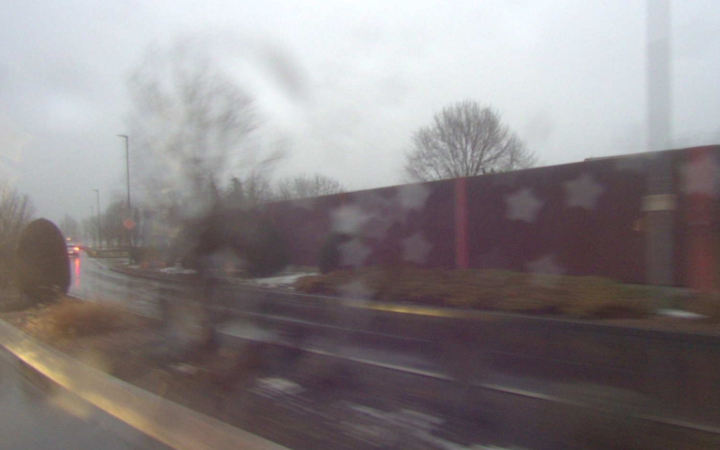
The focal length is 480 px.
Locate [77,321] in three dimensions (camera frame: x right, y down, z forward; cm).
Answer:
(-429, 142, 743)

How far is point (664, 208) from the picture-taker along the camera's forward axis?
9220 mm

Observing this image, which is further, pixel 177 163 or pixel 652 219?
pixel 652 219

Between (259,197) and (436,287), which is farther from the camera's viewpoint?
(436,287)

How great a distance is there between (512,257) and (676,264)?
379 cm

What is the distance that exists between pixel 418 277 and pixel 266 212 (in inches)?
238

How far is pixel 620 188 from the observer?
32.4ft

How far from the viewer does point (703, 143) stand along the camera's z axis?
8683 millimetres

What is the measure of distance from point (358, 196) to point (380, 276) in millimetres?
5970

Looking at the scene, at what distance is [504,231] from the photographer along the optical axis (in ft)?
40.3

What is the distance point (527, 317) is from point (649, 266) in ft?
9.94

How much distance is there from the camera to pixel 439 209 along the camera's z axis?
1413 centimetres

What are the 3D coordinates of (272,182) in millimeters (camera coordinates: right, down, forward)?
(-1020, -478, 5667)

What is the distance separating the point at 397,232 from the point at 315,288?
12.6 ft

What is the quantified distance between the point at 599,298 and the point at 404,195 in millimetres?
8076

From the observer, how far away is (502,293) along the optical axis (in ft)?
30.4

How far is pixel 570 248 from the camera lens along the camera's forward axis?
1077cm

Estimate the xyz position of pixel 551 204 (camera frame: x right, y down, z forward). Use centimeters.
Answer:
(460, -47, 1120)

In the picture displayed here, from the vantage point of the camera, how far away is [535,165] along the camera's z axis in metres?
11.5

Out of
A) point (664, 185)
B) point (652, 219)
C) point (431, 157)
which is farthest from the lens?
point (431, 157)

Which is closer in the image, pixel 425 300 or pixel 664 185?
pixel 664 185

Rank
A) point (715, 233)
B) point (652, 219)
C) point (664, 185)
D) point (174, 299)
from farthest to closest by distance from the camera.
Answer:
point (652, 219), point (715, 233), point (664, 185), point (174, 299)

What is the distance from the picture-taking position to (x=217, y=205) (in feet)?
17.5
